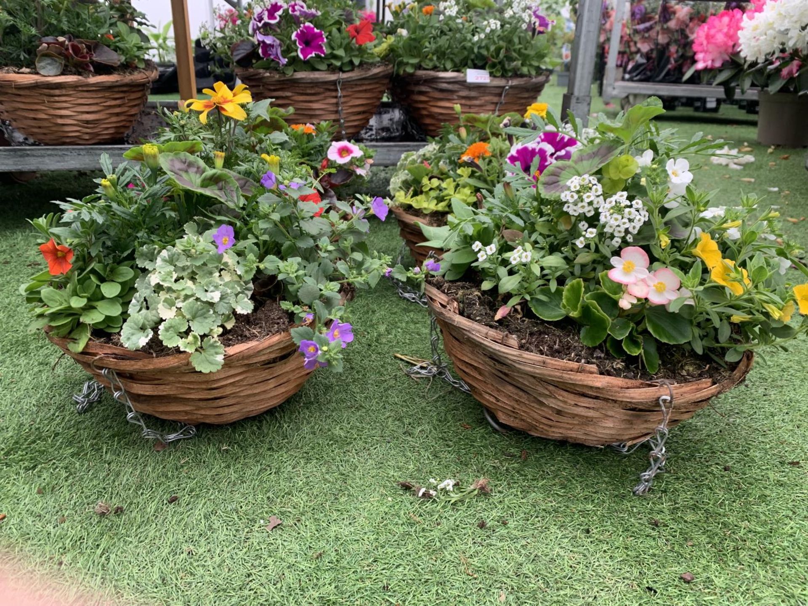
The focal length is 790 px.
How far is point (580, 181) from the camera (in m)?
0.799
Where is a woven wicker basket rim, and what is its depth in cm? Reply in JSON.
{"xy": [565, 364], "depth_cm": 78.8}
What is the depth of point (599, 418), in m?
0.822
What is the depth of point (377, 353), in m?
1.127
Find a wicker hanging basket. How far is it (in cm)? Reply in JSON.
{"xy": [562, 386], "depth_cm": 81.1}
